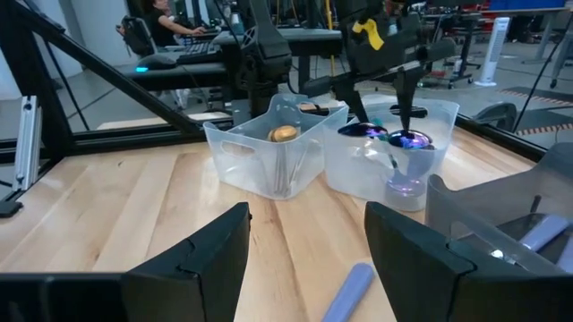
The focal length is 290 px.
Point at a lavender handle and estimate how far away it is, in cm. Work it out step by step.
Location: (353, 290)
Edges: (339, 289), (358, 301)
Size in pixels = √((358 - 339)² + (301 - 289)²) = 22 px
Actual size ≈ 1.7 cm
Distance from the camera = focal length · actual size / size in pixels = 290 · 1.7 / 22 = 22.4 cm
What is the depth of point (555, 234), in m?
0.273
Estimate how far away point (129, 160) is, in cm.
47.5
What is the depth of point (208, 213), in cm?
34.0
